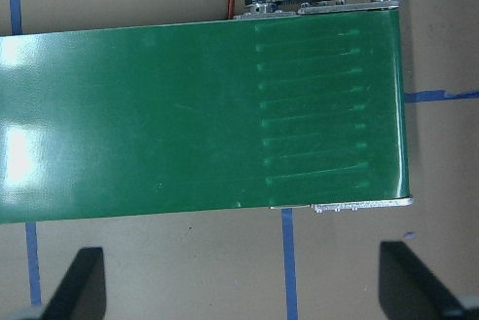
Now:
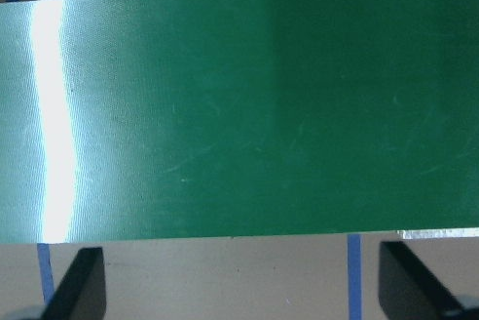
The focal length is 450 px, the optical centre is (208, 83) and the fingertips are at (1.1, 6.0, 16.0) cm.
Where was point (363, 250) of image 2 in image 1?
[295, 235]
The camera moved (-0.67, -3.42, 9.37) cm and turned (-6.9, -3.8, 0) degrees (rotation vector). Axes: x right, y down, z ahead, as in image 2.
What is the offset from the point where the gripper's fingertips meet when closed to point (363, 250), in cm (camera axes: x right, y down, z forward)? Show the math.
Match in image 1: (295, 235)
Lens distortion: small
With the camera's turn undone = (295, 235) rotated by (6.9, 3.8, 0) degrees = (323, 178)
Shift in y = 178 − 250 = -72 px
Pixels from centre = 178 − 83 = 95 px
Depth = (focal length × move down − pixels from centre × move ahead) ÷ shift = (450 × (-3.42) − 95 × 9.37) ÷ (-72) = (-1539 − 890.15) ÷ (-72) = -2429.15 ÷ (-72) = 33.7 cm
Right of the camera = (x − centre x) × depth ÷ focal length = (363 − 208) × 33.7 ÷ 450 = 11.6 cm
Down from the camera = (y − centre y) × depth ÷ focal length = (250 − 83) × 33.7 ÷ 450 = 12.5 cm
From the fingertips = (right, down, depth) − fingertips = (11.6, 12.5, 33.7) − (1.1, 6.0, 16.0) = (10.5, 6.5, 17.7) cm
Would closing now pinch that exact spot? no
